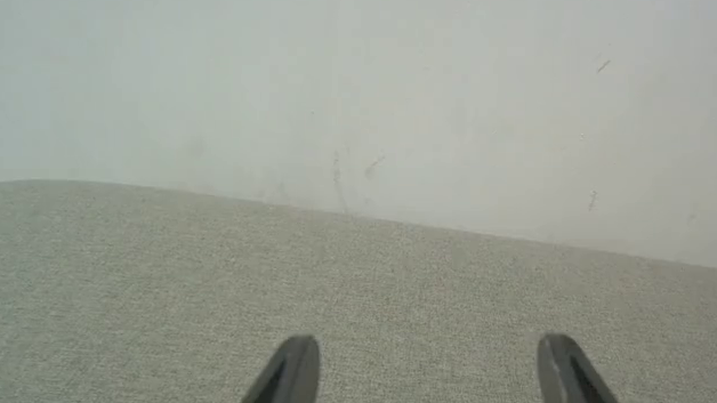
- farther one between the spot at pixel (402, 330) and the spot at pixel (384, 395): The spot at pixel (402, 330).
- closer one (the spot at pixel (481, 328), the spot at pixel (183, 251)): The spot at pixel (481, 328).
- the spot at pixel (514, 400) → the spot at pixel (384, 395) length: 6.3 centimetres.
